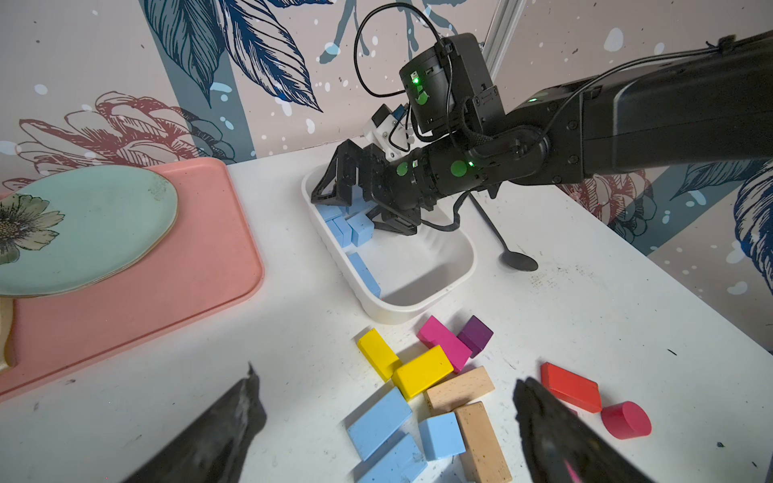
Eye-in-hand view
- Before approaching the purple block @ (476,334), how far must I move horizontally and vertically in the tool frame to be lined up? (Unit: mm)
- right 107 mm, down 150 mm
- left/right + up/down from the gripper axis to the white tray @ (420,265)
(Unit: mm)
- right 52 mm, down 128 mm
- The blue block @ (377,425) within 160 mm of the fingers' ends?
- no
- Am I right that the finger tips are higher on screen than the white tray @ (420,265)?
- no
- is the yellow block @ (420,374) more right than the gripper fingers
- yes
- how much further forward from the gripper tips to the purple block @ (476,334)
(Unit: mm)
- 171 mm
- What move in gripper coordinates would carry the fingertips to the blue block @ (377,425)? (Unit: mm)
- left 7 mm, down 179 mm, forward 92 mm
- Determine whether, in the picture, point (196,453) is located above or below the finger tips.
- below
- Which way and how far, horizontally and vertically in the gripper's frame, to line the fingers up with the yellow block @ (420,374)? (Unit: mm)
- right 36 mm, down 158 mm
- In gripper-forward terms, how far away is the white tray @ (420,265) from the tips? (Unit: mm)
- 274 mm
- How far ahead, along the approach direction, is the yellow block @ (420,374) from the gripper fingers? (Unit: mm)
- 127 mm
